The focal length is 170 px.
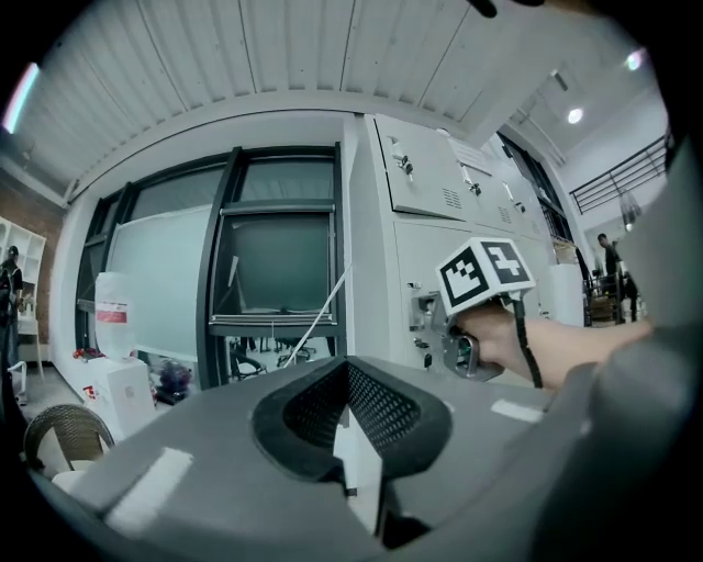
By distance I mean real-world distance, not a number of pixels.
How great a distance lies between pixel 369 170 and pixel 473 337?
19.78 inches

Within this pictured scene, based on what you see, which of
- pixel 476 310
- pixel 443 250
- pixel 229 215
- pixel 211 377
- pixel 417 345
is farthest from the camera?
pixel 229 215

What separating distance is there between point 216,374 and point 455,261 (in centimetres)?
141.6

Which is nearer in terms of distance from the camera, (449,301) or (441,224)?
(449,301)

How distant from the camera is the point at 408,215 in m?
0.394

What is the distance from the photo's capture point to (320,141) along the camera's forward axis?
4.003 ft

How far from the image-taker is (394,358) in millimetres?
325

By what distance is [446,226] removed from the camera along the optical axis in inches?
16.10

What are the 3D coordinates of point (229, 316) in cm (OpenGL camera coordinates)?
(-76.8, -23.3, -90.1)

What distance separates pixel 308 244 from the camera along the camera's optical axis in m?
1.169

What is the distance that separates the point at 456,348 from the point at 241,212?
1.388 m

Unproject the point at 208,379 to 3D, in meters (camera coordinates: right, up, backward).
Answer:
(-0.901, -0.630, -0.761)

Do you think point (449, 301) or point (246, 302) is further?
point (246, 302)

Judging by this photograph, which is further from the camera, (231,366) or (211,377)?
(231,366)

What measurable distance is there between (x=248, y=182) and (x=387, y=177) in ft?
4.859

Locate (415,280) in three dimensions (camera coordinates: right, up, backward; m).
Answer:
(0.149, -0.001, -0.362)

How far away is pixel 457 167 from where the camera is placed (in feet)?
1.538

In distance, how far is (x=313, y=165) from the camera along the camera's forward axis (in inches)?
53.24

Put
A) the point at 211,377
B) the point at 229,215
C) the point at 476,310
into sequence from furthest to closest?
the point at 229,215 > the point at 211,377 > the point at 476,310

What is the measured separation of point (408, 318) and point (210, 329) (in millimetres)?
1174

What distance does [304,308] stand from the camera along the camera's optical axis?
3.715 feet

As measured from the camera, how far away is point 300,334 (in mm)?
943

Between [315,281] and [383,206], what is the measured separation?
853 mm
